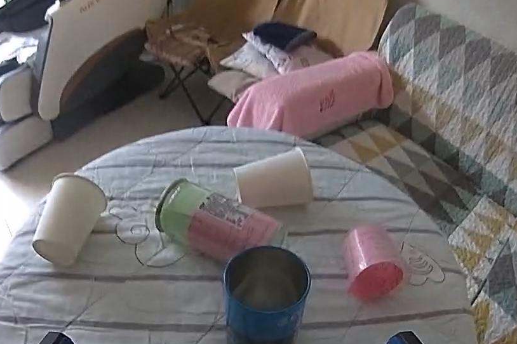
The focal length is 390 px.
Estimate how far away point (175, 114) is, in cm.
204.4
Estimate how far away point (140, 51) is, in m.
1.976
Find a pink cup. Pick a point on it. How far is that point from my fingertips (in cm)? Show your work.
Where the fingertips would meet: pixel (226, 326), depth: about 13.1 cm
Pink cup: pixel (373, 261), depth: about 37.1 cm
Ahead = object depth - fingertip depth = 37.1 - 13.1 = 24.0 cm
Right of the fingertips: about 14.6 cm
Down from the fingertips: about 0.2 cm
Distance = sqrt(ahead^2 + right^2 + down^2) = sqrt(24.0^2 + 14.6^2 + 0.2^2) = 28.1 cm
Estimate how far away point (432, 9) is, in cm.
121.1
